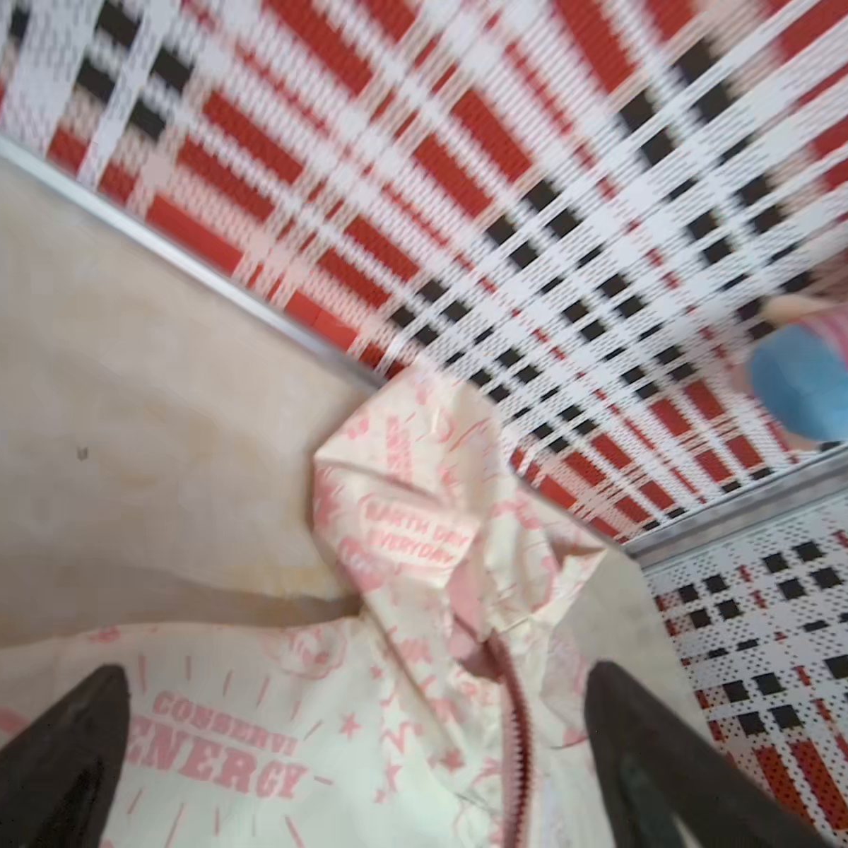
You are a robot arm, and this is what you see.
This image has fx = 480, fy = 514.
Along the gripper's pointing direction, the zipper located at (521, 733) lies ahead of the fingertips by 10 centimetres.
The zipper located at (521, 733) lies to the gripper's right.
